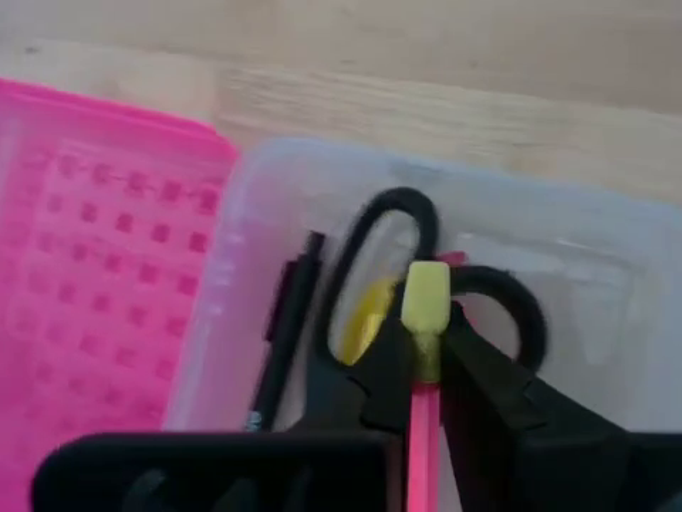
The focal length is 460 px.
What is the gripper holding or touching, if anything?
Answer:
A thin pink stick-like item with a yellow end
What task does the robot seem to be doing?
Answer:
Moving a stationery item into or out of a bin
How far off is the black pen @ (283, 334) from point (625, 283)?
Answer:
10.6cm
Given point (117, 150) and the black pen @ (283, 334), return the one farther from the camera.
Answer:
point (117, 150)
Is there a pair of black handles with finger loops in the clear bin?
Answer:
Yes, black looped handles like those of scissors are in the clear bin.
